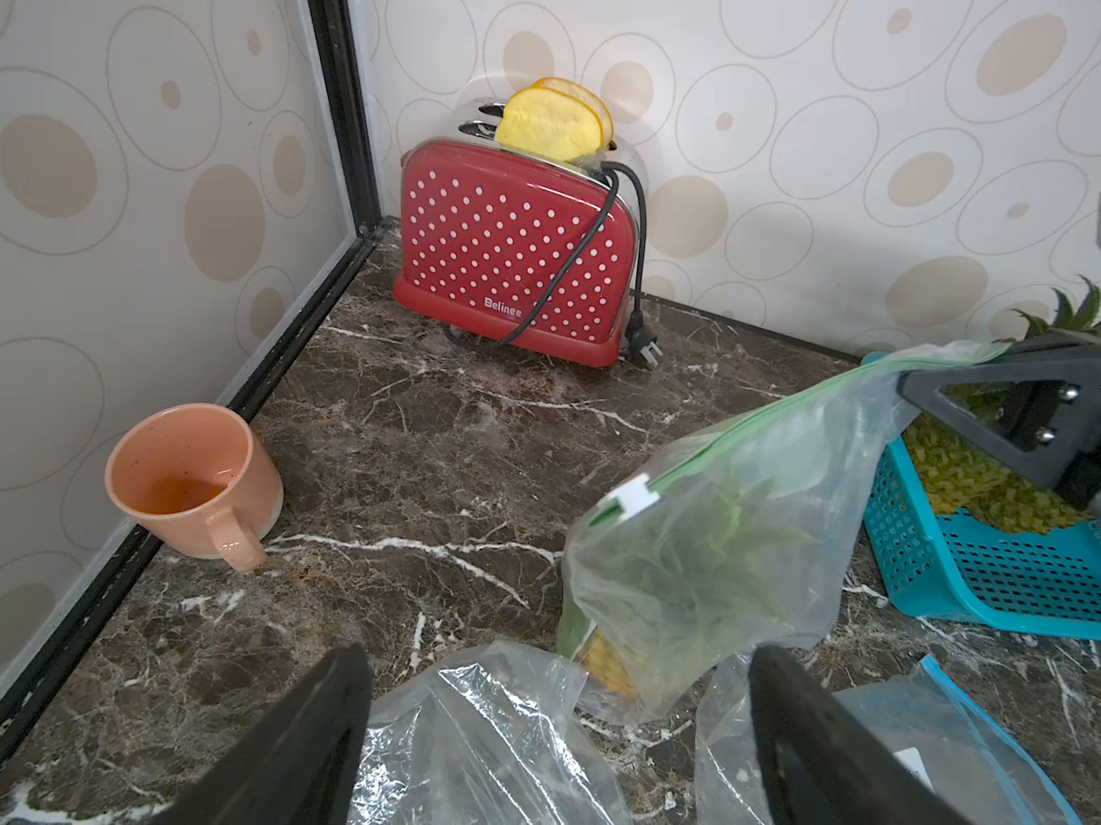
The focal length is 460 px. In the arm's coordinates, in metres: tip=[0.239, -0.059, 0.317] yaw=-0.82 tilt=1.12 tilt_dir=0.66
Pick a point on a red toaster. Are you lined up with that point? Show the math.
Red toaster: pixel (506, 242)
Spot straight below the gripper: (475, 750)
Gap right in the image ≈ -0.013 m, after correcting for the viewing angle (in raw pixels, the point is right of the landing spot)
Gap up in the image ≈ 0.391 m
Image right, in the arm's axes = (cos(yaw), sin(yaw)) = (cos(-0.82), sin(-0.82)) = (0.682, -0.731)
Image up, in the arm's axes = (-sin(yaw), cos(yaw)) = (0.731, 0.682)
Move = gap right · image right + gap up · image up = -0.013 · (0.682, -0.731) + 0.391 · (0.731, 0.682) = (0.277, 0.276) m
Target = tip + move = (0.239, -0.059) + (0.277, 0.276) = (0.516, 0.217) m
Length of the move = √(0.277² + 0.276²) = 0.391 m
Lined up (within 0.02 m)? 0.391 ≥ 0.02, so no
